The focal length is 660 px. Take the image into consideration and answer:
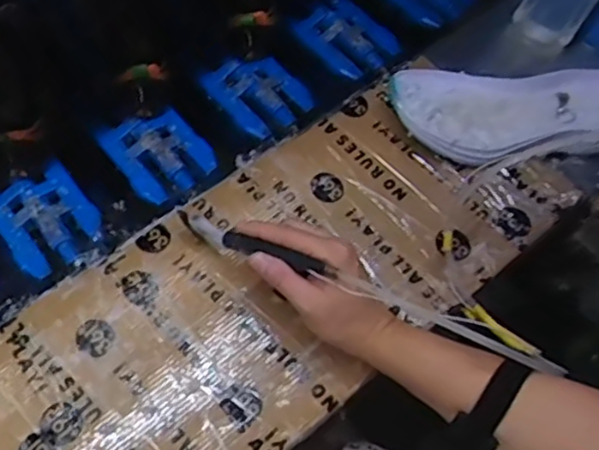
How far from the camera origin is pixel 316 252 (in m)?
0.555

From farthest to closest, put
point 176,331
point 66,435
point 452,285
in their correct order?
point 452,285, point 176,331, point 66,435

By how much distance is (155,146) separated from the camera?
0.711 metres

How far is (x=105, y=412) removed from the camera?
1.807 ft

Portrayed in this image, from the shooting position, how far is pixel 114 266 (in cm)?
60.7

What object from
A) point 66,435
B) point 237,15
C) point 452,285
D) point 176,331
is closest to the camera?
point 66,435

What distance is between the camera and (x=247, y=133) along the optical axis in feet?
2.478

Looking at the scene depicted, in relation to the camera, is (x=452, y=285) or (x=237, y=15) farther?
(x=237, y=15)

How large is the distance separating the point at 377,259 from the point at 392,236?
0.030 metres

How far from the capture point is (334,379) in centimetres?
59.5

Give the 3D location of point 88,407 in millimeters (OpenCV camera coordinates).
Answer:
(-179, 155, 551)

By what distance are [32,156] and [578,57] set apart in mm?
658

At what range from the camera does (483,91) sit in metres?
0.737

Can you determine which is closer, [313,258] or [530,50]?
[313,258]

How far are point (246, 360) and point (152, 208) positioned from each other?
0.645ft

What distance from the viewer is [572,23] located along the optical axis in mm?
789

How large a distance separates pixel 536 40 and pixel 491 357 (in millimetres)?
443

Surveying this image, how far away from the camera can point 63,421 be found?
542 millimetres

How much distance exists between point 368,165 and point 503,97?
0.173 metres

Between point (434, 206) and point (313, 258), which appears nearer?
point (313, 258)

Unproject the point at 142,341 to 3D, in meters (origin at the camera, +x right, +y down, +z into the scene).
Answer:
(-0.140, 0.104, 0.580)

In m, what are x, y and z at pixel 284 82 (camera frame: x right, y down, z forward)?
(-0.018, -0.171, 0.787)

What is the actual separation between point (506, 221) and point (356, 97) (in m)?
0.206
